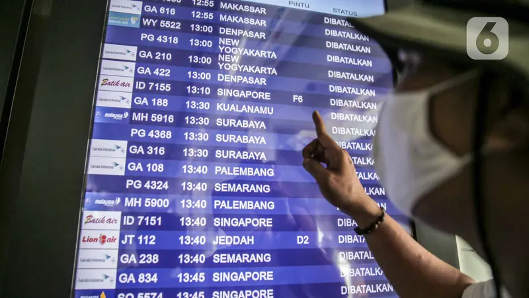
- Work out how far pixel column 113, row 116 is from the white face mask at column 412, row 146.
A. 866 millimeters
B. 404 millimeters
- B
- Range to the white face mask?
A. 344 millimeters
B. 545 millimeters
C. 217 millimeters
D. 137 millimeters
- B
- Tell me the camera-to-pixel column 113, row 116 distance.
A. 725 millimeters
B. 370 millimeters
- A
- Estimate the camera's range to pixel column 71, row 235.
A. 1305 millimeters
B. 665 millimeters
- B
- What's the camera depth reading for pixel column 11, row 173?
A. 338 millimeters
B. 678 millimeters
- B
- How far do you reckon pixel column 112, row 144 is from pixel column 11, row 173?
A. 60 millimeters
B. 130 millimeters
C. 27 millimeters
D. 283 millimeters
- B
